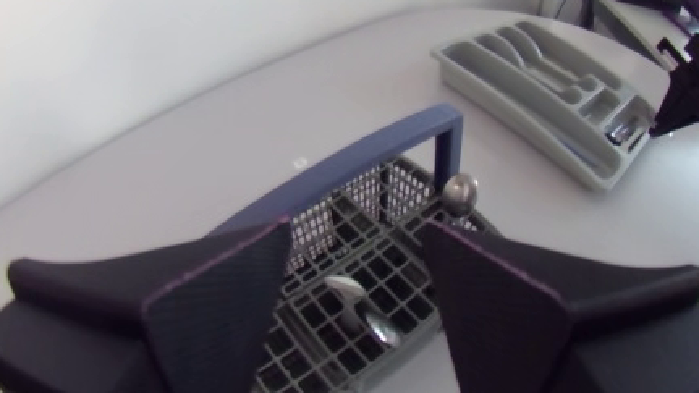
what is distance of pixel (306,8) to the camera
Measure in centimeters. Approximately 65.2 cm.
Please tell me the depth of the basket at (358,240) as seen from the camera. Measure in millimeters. Approximately 273 mm.
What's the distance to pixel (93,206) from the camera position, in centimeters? Approximately 45.7 cm.
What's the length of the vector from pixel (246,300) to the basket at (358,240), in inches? Approximately 7.8 in.
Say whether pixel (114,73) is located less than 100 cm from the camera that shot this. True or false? True.
